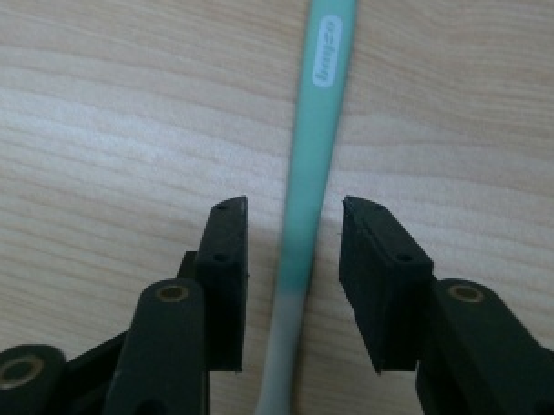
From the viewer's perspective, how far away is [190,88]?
133mm

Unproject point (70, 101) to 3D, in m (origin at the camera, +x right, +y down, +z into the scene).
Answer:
(-0.071, -0.036, 0.132)

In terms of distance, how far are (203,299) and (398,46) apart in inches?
4.40

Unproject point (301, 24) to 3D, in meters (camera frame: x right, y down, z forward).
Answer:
(0.008, -0.063, 0.135)

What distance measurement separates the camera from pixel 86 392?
0.061m

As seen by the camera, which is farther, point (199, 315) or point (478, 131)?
point (478, 131)

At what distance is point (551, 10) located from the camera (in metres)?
0.138

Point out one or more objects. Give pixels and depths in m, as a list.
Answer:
- slim mint-green plastic toothbrush handle (312, 168): 0.127 m

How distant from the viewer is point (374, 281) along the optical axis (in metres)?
0.079

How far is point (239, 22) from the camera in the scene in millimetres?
135

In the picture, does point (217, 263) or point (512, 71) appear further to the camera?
point (512, 71)

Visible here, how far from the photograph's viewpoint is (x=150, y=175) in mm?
130

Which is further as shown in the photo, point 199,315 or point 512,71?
point 512,71

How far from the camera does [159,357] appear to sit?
0.177 ft

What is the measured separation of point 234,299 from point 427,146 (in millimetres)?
90

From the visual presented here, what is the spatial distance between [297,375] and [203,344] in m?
0.082

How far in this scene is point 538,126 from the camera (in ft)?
0.441

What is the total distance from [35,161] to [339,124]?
0.338ft
